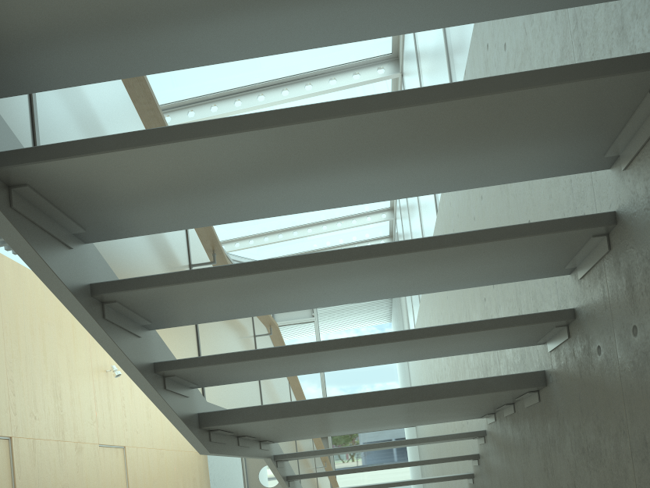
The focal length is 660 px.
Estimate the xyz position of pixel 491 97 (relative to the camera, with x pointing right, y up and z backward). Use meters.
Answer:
(0.35, 0.30, -1.54)

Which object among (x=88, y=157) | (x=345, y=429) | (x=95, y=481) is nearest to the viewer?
(x=88, y=157)

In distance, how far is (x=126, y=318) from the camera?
7.26 feet

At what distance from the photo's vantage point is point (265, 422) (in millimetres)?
2903

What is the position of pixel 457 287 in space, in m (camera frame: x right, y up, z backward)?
(0.46, -0.15, -2.36)

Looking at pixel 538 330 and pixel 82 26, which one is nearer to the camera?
pixel 82 26

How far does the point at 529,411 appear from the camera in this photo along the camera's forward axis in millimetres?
3093

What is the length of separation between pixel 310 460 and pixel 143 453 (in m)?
4.84

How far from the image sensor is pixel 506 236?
6.33 feet

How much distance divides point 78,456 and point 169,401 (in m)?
6.72

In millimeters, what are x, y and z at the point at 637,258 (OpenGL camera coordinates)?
(817, -39, -1776)

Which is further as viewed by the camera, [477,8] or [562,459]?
[562,459]

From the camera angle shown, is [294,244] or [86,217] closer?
[86,217]

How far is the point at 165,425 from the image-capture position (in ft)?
39.0

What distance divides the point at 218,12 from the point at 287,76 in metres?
7.64

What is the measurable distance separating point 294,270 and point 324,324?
43.1ft

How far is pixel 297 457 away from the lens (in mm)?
4531

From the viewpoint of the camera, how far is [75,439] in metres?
8.34

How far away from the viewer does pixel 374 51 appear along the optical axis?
8822 millimetres

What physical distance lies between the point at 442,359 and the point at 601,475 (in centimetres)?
494

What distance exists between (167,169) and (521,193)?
5.93 ft

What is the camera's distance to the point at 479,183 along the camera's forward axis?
1.95 m

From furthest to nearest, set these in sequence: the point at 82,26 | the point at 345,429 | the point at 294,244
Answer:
1. the point at 294,244
2. the point at 345,429
3. the point at 82,26
